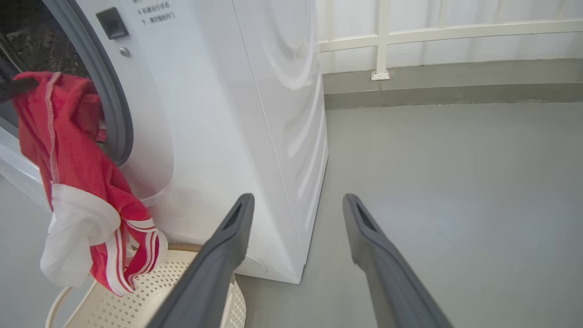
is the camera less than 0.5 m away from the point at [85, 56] yes
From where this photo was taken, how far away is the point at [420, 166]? The depth is 0.657 m.
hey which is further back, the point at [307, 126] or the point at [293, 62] I'd go with the point at [307, 126].
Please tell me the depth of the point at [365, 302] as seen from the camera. 0.416 m or so.
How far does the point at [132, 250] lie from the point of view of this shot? That's 0.331 m.
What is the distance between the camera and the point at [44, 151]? 0.245 m.
